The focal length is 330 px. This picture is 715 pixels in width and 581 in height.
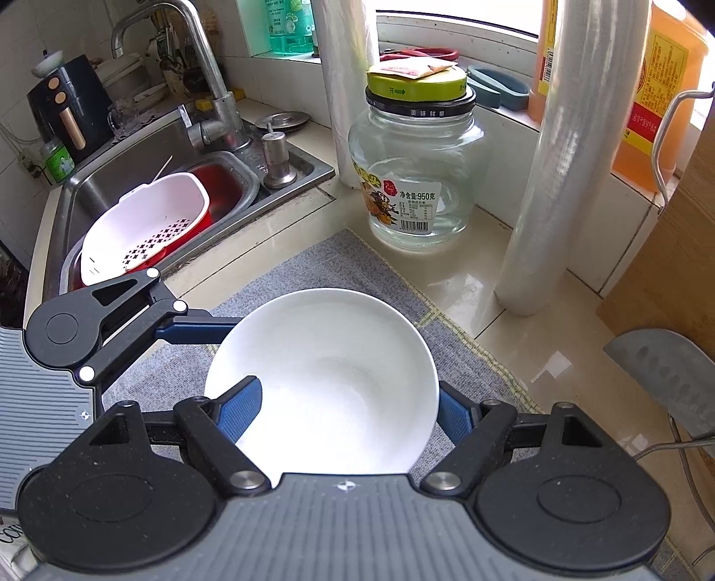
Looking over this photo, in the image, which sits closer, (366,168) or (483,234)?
(366,168)

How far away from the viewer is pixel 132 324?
135mm

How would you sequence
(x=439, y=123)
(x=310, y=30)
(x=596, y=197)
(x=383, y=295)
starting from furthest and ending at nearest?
(x=310, y=30) > (x=383, y=295) > (x=439, y=123) > (x=596, y=197)

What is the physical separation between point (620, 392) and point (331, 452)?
0.222 metres

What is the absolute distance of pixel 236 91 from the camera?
0.601 m

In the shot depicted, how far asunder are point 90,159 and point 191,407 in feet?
3.058

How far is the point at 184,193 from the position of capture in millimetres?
432

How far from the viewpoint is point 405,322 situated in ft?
0.489

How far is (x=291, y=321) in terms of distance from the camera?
0.162m

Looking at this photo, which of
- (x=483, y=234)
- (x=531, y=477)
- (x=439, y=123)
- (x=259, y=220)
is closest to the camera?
(x=531, y=477)

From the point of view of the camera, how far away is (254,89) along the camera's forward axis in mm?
556

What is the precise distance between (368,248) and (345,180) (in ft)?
0.348

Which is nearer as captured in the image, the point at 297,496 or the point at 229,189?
the point at 297,496

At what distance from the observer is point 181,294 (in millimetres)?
291

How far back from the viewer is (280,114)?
47.4 centimetres

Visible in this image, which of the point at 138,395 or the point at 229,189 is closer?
the point at 138,395

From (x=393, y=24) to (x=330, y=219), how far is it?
32.9 centimetres

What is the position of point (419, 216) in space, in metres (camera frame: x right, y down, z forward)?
(0.057, -0.069, 0.248)

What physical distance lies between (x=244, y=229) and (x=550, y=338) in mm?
306

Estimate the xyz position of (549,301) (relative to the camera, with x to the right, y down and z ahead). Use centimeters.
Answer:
(17.0, -0.4, 24.0)

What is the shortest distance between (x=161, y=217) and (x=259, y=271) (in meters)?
0.288

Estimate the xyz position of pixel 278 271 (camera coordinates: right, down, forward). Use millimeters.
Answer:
(-60, -30, 288)

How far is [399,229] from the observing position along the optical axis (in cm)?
26.9
